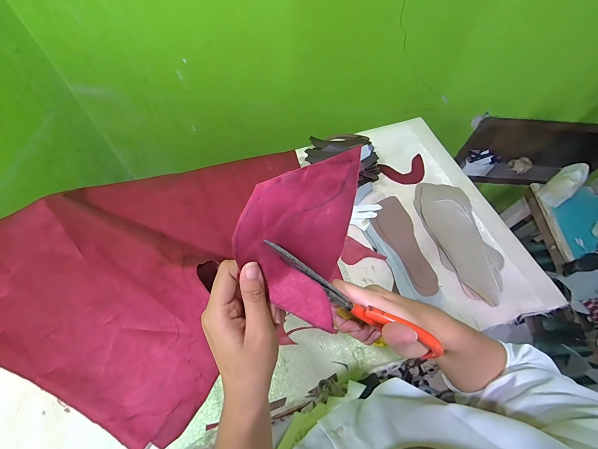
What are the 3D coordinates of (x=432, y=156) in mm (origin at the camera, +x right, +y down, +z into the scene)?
(379, -192, 830)

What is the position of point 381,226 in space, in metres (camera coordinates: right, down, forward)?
(0.202, 0.004, 0.714)

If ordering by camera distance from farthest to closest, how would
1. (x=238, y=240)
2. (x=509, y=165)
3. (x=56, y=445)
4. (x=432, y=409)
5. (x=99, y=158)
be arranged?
(x=509, y=165) → (x=99, y=158) → (x=56, y=445) → (x=432, y=409) → (x=238, y=240)

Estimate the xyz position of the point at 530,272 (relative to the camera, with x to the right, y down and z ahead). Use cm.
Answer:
(52.8, 10.9, 66.4)

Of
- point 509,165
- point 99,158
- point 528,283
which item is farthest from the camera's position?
point 509,165

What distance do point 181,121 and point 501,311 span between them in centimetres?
129.1

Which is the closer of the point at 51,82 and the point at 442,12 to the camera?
the point at 442,12

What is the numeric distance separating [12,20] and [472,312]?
58.55 inches

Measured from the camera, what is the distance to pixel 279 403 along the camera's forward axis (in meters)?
0.531

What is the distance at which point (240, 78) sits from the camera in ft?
3.519

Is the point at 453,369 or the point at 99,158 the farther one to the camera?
the point at 99,158

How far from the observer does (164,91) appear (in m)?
1.118

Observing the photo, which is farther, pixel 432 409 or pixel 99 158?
pixel 99 158

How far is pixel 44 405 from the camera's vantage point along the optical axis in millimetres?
516

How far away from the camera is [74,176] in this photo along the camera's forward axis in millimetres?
1150

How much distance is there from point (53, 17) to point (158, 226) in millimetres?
769

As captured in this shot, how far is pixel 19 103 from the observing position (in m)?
0.916

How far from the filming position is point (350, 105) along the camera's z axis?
3.924 ft

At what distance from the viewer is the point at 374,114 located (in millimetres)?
1200

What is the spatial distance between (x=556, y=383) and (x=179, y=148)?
148.4cm

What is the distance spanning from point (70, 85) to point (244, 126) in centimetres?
65.0

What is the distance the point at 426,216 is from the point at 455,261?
0.125 m

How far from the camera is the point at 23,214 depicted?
692 mm
